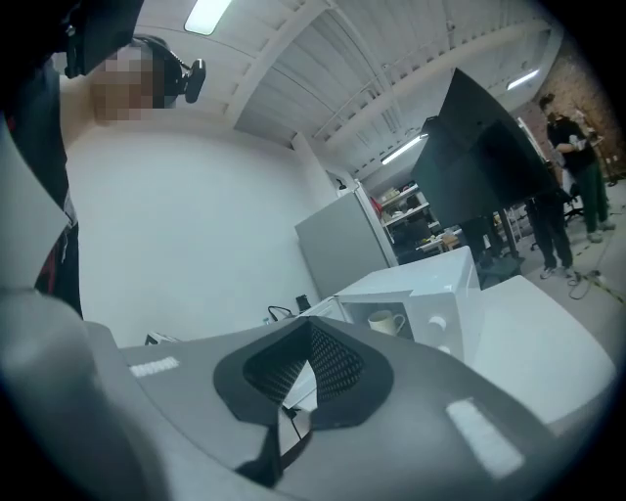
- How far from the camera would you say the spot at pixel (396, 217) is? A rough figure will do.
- Estimated at 123 in.
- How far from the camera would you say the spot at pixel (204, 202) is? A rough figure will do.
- Estimated at 34 in.
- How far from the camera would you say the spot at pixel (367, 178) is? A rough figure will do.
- Estimated at 146 in.
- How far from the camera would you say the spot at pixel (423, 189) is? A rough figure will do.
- Estimated at 54 in.
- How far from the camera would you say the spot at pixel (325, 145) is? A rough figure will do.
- Estimated at 89 in.
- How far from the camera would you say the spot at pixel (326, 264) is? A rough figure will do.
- Estimated at 41 in.
